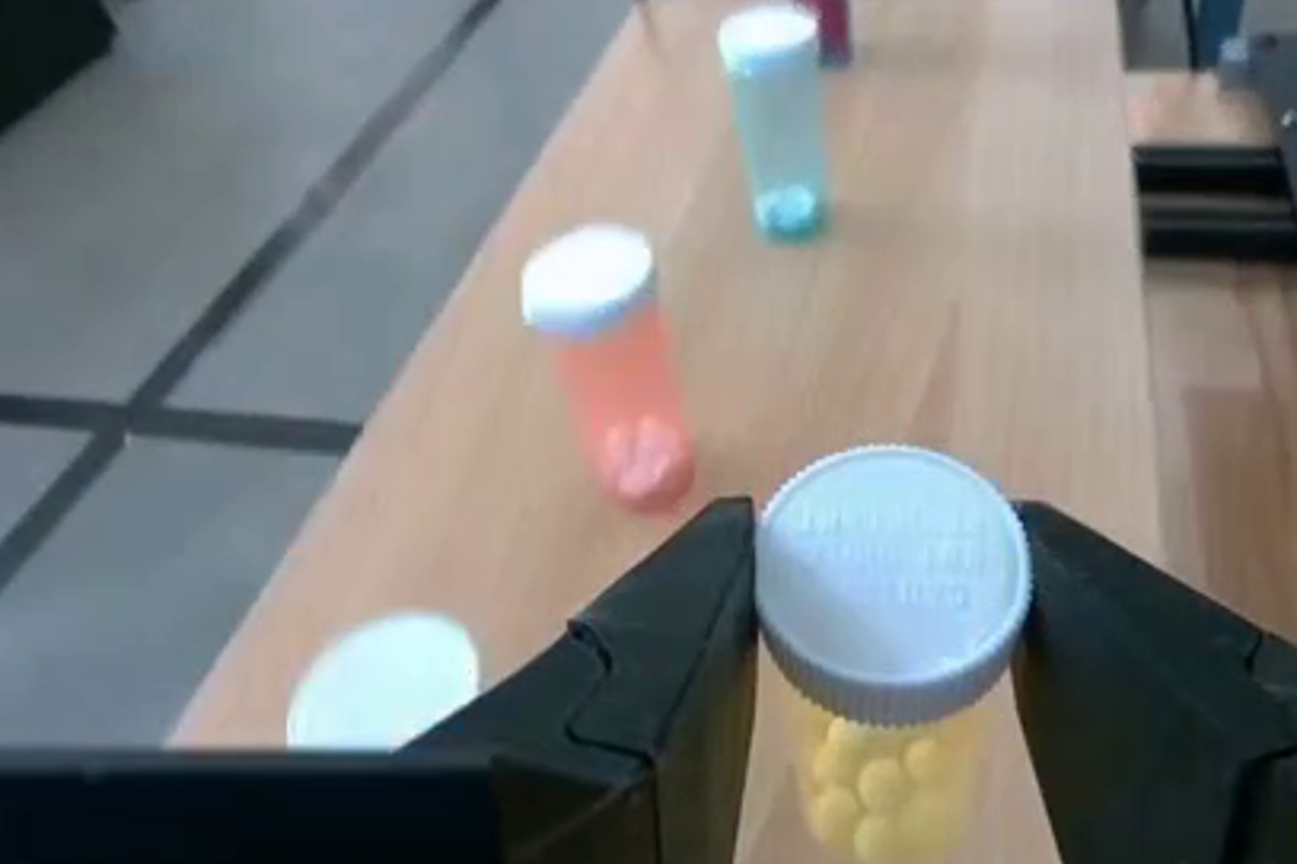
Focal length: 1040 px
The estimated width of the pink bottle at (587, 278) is 22 mm.
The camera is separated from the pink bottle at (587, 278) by 204 mm.
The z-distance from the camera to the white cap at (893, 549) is 94 mm.
